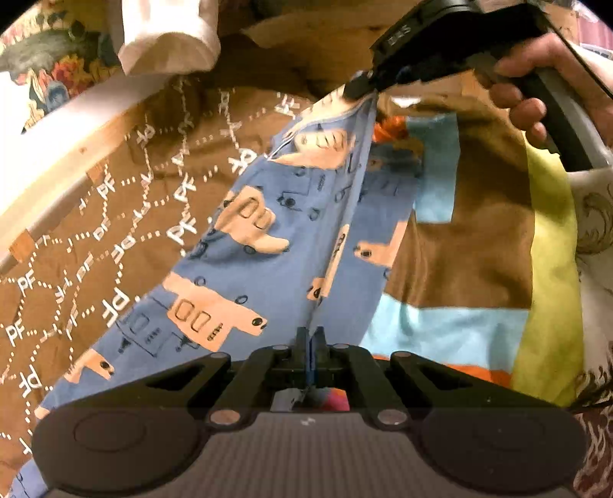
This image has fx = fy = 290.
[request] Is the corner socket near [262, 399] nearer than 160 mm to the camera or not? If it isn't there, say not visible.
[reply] not visible
[request] how far away is the surface at [106, 315] from the camera in this shot
Answer in a sentence.
[reply] Its depth is about 209 mm.
[request] Where in the image do you see a brown bedspread, and how far from the camera (in mm)? If it isn't there, say not visible.
[reply] [114, 229], 301 mm
[request] Measure how far the surface at [377, 130] and the surface at [497, 306] are from each other. Tell me briefly.
[reply] About 235 mm.
